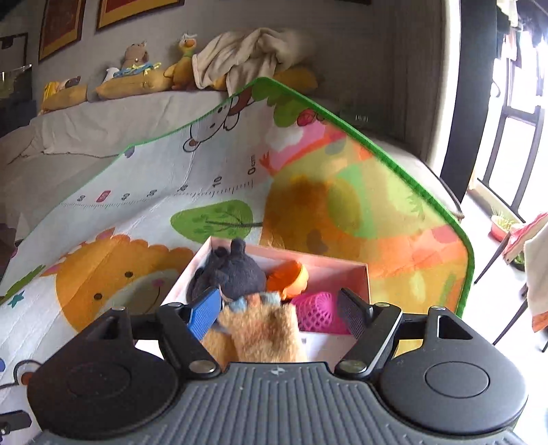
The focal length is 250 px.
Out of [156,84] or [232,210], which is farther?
[156,84]

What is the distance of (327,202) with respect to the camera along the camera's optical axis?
35.7cm

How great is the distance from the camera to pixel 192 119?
3.057ft

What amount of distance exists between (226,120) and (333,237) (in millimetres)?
430

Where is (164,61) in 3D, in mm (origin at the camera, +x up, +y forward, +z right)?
(863, 1005, -577)

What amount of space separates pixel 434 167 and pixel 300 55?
57.9cm

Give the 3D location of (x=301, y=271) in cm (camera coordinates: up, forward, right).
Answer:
(-4.5, 27.4, 2.7)

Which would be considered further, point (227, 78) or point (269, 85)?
point (227, 78)

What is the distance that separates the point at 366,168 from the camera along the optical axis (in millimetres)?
328

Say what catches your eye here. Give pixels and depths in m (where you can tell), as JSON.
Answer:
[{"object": "mat", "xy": [377, 222], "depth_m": 0.317}, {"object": "pink mesh ball", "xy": [319, 312]}, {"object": "tan plush", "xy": [263, 332], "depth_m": 0.216}, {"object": "box", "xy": [342, 265], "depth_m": 0.281}]

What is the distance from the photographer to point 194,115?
92.6 cm

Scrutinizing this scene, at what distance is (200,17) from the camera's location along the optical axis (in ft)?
2.874

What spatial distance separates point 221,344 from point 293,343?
0.072 m

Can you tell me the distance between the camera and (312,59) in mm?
884

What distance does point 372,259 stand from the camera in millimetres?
314

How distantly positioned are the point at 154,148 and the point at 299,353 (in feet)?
2.486

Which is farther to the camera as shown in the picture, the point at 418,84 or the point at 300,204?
the point at 418,84

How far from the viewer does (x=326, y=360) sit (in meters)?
0.209
